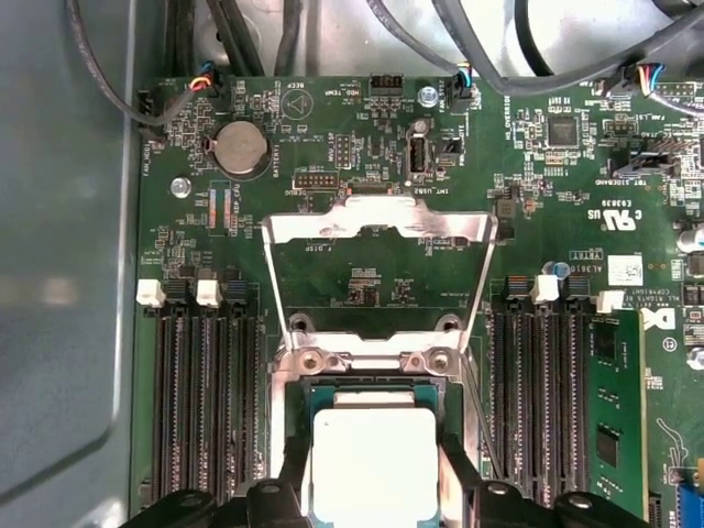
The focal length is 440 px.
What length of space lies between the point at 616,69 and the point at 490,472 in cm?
15.5

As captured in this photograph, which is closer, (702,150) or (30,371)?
(30,371)

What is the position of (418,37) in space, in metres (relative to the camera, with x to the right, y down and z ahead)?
(0.029, -0.097, 0.183)

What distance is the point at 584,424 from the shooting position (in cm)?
15.5

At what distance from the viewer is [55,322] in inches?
4.91

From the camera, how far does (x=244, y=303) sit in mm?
148

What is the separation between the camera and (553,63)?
0.594 feet

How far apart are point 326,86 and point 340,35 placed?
0.108 ft

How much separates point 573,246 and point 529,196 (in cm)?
2.5

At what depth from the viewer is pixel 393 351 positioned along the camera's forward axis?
0.16 metres

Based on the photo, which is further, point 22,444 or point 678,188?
point 678,188

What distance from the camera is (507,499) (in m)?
0.10

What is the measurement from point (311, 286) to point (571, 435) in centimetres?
10.8

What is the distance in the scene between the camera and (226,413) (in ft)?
0.52

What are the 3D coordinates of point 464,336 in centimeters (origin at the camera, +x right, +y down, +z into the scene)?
(3.9, 2.3, 14.9)

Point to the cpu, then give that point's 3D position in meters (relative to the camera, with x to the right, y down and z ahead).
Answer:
(374, 463), at (0.008, 0.066, 0.148)

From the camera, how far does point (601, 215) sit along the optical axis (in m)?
0.16
